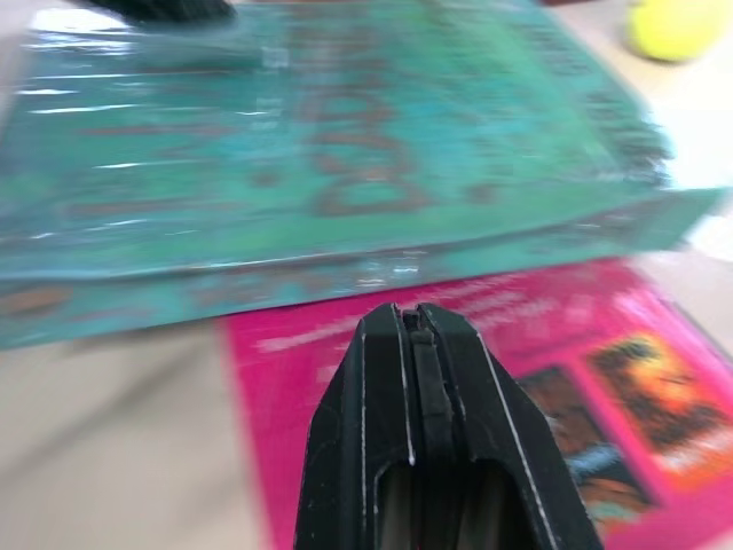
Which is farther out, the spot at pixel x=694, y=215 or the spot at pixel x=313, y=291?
spot at pixel x=694, y=215

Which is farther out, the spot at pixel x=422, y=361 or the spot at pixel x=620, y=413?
spot at pixel x=620, y=413

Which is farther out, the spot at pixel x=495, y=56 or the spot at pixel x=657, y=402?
spot at pixel x=495, y=56

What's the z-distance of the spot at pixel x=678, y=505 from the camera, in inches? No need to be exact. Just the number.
5

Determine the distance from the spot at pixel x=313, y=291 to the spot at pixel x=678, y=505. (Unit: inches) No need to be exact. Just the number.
5

